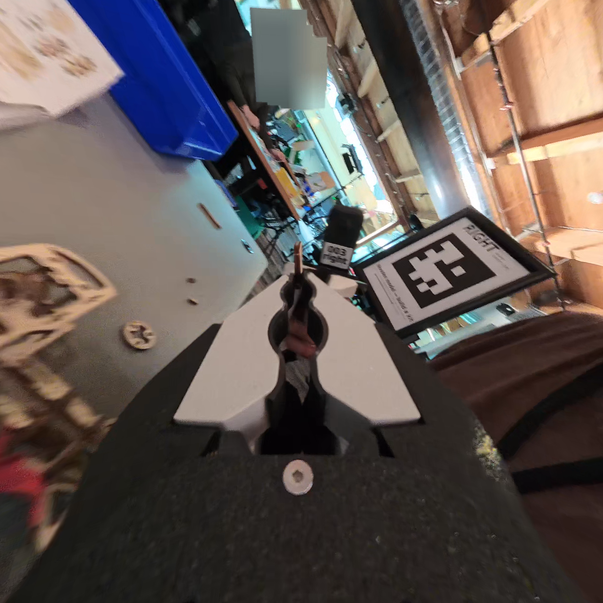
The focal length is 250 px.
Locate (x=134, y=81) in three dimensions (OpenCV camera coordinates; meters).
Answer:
(-0.228, -0.301, 0.346)

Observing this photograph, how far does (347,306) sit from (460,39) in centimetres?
473.9

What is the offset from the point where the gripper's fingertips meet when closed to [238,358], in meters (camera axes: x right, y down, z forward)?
(-0.020, 0.033, -0.072)

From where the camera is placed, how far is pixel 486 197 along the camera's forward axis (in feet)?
10.789

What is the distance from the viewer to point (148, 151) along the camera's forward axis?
1.234 feet

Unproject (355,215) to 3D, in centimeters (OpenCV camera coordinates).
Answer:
(6.7, -10.6, 31.2)

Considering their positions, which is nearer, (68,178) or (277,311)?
(277,311)

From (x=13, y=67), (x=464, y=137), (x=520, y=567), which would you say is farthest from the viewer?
(x=464, y=137)

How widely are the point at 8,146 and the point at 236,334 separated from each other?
0.820 feet

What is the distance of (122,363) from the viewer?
18.1 centimetres

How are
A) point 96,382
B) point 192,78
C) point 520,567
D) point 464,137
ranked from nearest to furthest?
point 520,567
point 96,382
point 192,78
point 464,137

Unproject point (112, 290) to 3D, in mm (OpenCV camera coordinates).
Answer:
(-112, -6, 149)

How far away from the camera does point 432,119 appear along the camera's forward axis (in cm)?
354.1

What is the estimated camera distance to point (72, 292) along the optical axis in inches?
5.14

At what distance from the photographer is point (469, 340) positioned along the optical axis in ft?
1.224

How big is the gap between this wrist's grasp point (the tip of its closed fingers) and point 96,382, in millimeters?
146

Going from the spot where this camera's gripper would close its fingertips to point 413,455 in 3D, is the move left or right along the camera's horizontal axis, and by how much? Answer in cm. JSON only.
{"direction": "right", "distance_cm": 2.5}

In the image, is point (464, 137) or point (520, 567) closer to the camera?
point (520, 567)

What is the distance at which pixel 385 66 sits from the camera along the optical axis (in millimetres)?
3384

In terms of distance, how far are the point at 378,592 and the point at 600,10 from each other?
3.870 meters

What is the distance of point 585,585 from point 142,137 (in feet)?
2.080

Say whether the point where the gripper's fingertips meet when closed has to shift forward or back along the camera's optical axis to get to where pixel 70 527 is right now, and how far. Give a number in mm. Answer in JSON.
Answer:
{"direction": "back", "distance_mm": 106}

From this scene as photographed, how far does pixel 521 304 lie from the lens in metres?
4.356

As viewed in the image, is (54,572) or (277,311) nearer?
(54,572)

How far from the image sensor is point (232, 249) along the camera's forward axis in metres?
0.473

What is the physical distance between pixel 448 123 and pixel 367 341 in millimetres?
4160

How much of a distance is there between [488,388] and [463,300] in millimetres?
257
